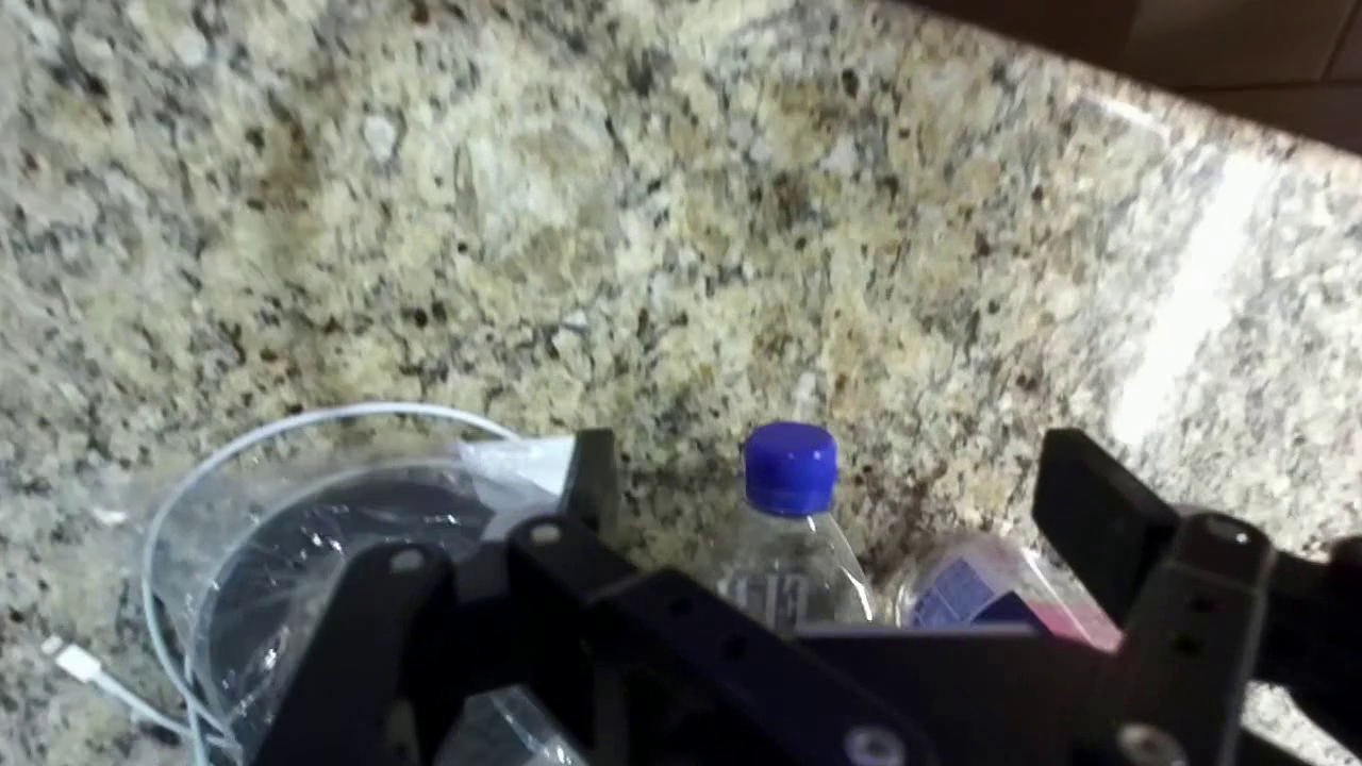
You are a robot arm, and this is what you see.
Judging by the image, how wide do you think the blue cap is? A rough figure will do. 3 cm.
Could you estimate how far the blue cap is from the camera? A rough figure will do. 25 cm.
